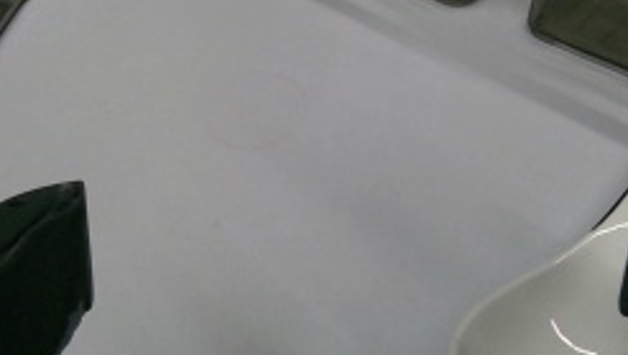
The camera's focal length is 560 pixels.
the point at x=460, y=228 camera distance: 0.17 metres
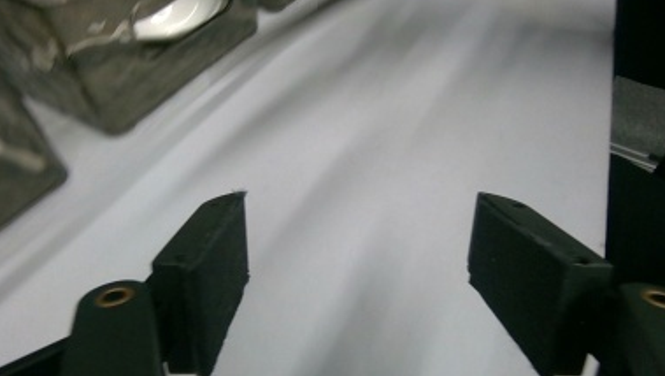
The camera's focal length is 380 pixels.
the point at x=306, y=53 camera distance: 0.29 metres
